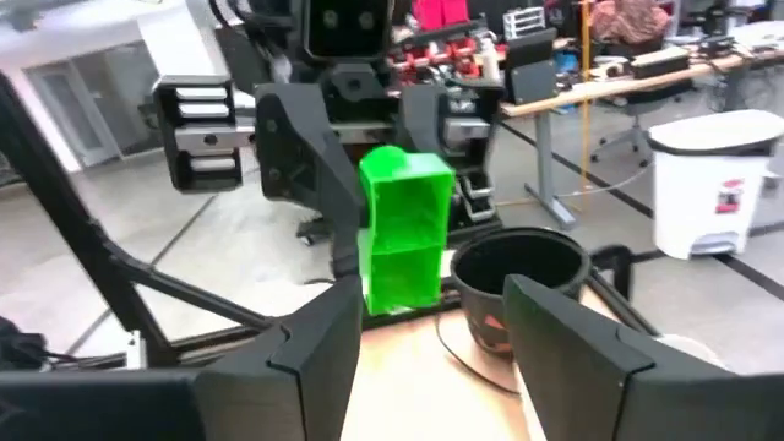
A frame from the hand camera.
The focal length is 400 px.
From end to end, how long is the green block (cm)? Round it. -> Roughly 6 centimetres.
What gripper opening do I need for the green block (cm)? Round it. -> Roughly 3 centimetres.
